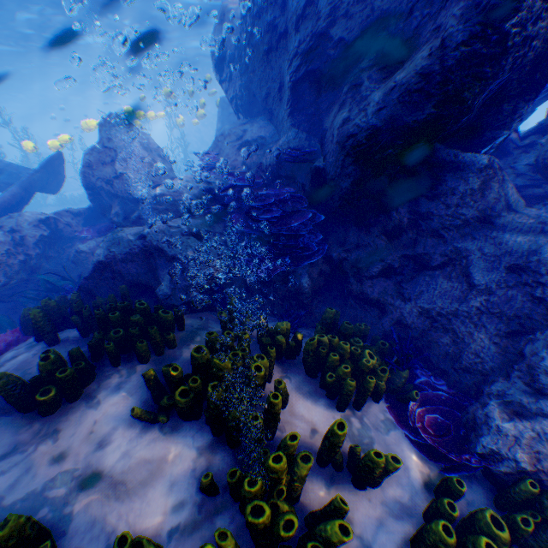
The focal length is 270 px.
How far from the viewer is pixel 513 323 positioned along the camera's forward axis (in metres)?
3.58

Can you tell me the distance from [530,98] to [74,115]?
92022 millimetres

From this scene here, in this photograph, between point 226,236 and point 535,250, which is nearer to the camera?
point 535,250

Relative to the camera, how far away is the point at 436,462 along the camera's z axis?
2.85m

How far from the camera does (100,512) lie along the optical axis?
2279 mm

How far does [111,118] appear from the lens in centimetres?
843

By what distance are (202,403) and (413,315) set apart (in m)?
3.43

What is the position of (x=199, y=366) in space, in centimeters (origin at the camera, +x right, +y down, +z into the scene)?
(-79, 97, 288)

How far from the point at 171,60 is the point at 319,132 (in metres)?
34.8

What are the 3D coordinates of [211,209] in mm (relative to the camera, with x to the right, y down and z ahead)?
(-1504, -1566, 6637)

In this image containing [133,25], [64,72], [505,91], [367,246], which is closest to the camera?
[505,91]

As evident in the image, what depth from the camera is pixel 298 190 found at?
6.61 m

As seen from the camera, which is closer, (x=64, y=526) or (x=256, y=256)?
(x=64, y=526)

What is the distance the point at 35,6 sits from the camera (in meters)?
17.5

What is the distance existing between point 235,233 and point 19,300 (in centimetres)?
733

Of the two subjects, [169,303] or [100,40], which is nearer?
[169,303]

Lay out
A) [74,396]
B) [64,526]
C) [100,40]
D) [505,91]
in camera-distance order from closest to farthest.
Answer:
[64,526] < [74,396] < [505,91] < [100,40]

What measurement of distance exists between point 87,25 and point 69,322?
27.2 metres

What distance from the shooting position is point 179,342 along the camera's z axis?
13.1 feet

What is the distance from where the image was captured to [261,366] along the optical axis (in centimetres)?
275

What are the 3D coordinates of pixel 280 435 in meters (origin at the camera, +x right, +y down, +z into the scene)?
(0.07, 1.70, 2.88)

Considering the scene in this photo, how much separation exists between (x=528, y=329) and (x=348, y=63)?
17.2 ft

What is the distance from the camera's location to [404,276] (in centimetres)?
460
